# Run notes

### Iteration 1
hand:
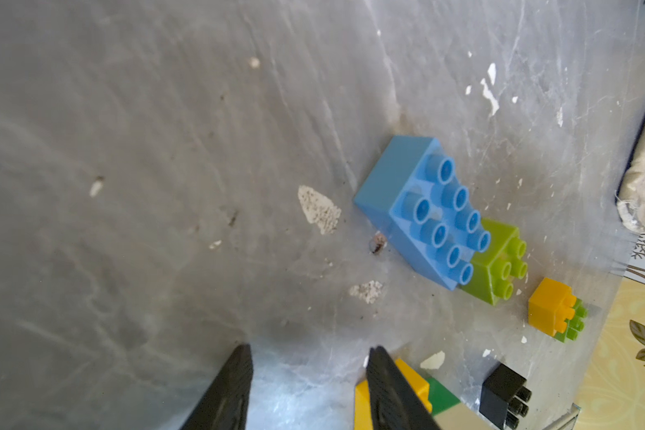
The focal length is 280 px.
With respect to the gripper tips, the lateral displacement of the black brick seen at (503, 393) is 15.6 centimeters right.

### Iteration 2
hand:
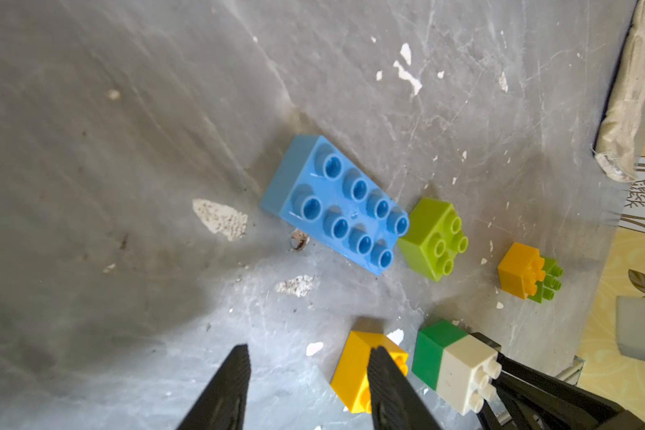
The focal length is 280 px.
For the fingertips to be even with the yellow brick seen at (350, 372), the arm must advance 3.2 centimeters.
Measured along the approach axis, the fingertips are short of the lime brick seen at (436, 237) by 6.2 centimeters.
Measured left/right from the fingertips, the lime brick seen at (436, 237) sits 7.0 centimeters right.

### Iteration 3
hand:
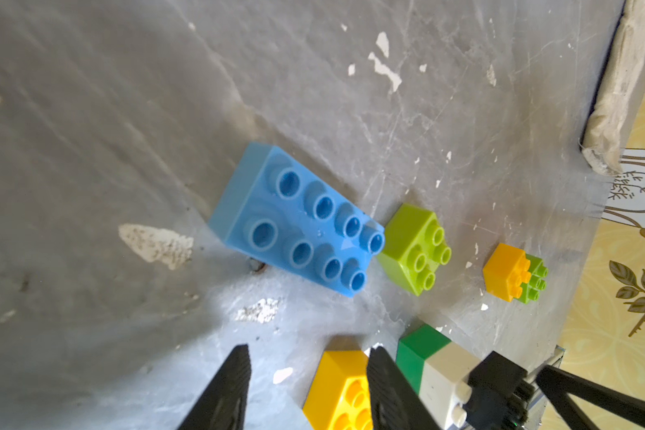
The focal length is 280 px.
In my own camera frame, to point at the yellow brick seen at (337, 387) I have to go down.

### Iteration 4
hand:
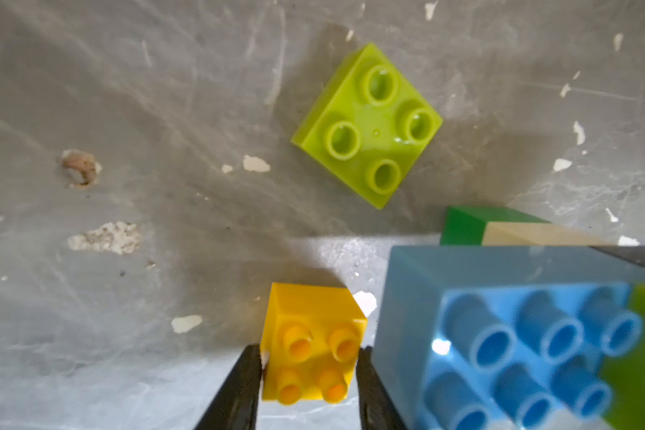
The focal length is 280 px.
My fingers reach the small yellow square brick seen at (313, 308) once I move 0.3 centimeters right, 1.9 centimeters up and 0.5 centimeters forward.
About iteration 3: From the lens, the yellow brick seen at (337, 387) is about 13.2 centimeters away.
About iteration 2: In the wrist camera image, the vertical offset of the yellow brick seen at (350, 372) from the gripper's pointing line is 5.2 centimeters down.
